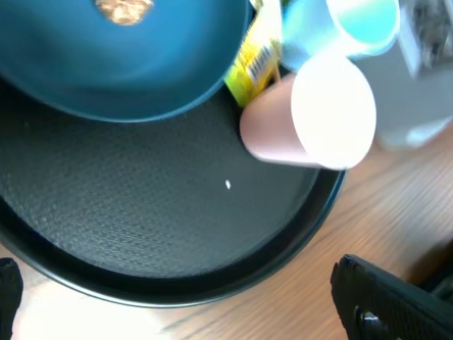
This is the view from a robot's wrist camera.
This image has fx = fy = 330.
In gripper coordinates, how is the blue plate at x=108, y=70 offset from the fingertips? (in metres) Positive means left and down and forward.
[0.05, -0.02, 0.18]
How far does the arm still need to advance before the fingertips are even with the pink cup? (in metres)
0.15
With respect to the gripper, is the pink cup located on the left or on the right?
right
